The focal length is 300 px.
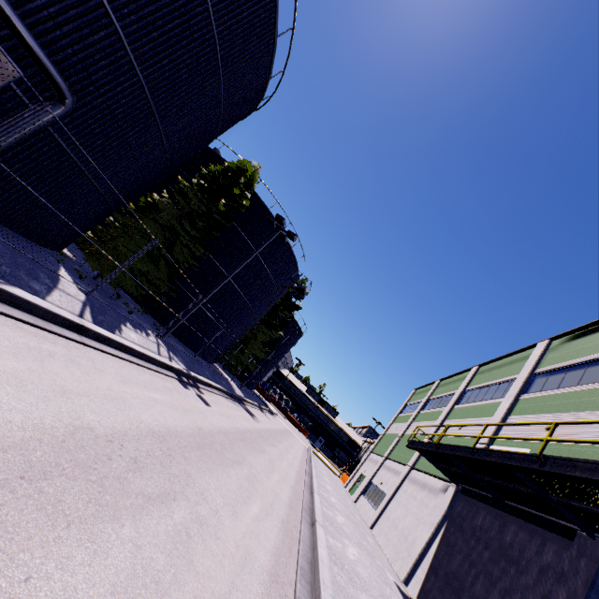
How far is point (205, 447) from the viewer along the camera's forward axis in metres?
7.77

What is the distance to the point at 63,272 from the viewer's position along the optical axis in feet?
34.8

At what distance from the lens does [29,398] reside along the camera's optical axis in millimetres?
3865

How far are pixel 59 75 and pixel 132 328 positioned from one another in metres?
8.74

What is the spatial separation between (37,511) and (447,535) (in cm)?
1633

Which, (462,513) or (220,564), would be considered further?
(462,513)

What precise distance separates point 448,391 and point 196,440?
26.2 meters

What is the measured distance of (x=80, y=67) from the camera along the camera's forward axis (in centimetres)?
809

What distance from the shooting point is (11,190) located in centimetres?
876

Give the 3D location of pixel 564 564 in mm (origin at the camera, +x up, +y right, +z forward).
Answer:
(-7063, 7063, 7973)

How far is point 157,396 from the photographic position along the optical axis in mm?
8117

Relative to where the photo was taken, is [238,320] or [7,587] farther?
[238,320]

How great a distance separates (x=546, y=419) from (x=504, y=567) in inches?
250

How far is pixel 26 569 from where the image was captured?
224 centimetres

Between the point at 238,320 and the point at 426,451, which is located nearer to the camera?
the point at 426,451

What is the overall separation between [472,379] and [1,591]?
28.0 meters

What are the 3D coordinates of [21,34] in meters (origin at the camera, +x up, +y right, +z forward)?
(5.91, -6.21, 6.68)

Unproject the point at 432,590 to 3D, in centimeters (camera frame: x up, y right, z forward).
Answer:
(-1143, 525, 1178)

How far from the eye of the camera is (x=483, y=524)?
11.9m

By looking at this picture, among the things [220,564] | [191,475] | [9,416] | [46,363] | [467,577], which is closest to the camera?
[9,416]

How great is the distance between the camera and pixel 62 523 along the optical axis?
9.13ft

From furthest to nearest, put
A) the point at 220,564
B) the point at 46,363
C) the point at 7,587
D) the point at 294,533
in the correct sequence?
the point at 294,533
the point at 46,363
the point at 220,564
the point at 7,587

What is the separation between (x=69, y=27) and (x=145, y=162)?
4.78 meters
